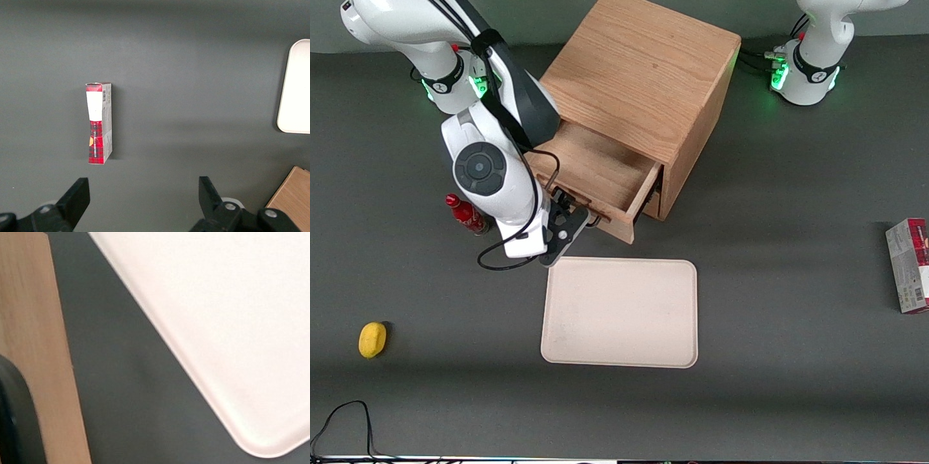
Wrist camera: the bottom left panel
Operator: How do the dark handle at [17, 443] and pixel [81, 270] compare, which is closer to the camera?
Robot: the dark handle at [17, 443]
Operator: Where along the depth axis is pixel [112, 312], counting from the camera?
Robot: about 15.4 inches
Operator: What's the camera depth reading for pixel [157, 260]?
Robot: about 14.7 inches
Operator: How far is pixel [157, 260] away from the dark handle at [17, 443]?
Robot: about 11.3 inches
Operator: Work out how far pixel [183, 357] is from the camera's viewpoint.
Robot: about 14.7 inches
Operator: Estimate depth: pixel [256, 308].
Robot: about 13.9 inches
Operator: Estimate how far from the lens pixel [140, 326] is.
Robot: about 15.1 inches
